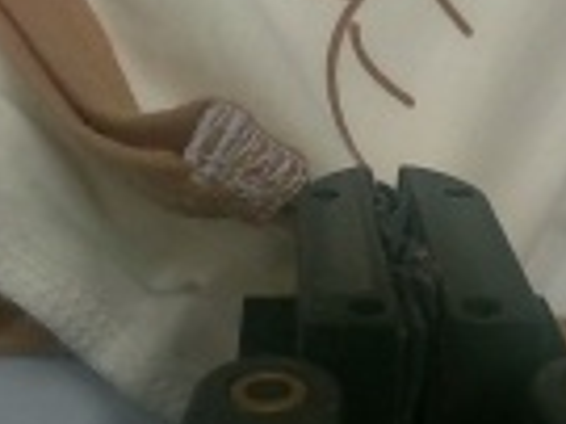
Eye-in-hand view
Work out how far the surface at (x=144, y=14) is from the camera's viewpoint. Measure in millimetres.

123 millimetres

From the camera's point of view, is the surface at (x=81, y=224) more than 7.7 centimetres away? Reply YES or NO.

YES

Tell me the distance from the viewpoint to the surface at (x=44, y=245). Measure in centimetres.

11.1 centimetres

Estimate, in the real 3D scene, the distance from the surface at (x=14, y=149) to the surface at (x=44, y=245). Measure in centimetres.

1.2 centimetres

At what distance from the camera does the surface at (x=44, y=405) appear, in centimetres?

11.3 centimetres

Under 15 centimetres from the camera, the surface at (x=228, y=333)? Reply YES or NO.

YES

